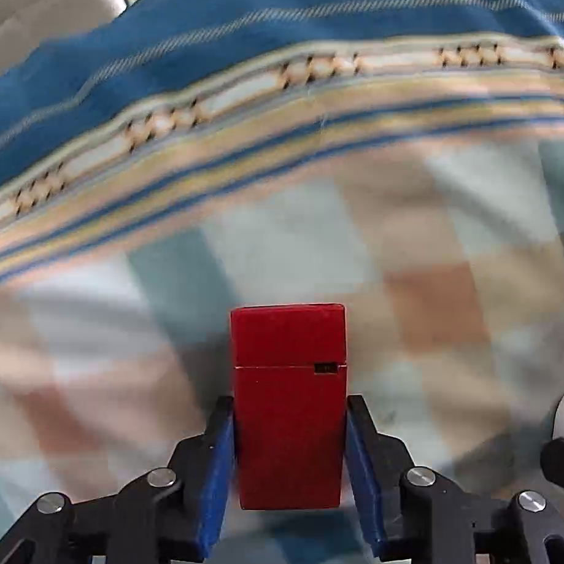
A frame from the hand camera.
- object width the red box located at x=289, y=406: 3 centimetres
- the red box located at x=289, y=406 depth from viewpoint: 10 centimetres
